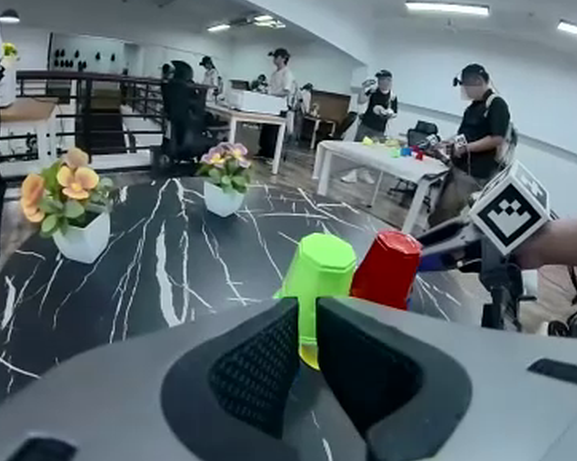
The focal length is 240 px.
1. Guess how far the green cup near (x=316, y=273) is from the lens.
185 mm
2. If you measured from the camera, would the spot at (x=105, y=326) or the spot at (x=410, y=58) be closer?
the spot at (x=105, y=326)
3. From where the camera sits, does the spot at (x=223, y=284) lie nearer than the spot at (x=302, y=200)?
yes
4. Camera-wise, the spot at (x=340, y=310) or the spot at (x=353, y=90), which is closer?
the spot at (x=340, y=310)
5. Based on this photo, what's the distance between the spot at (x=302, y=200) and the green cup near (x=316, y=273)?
507 mm
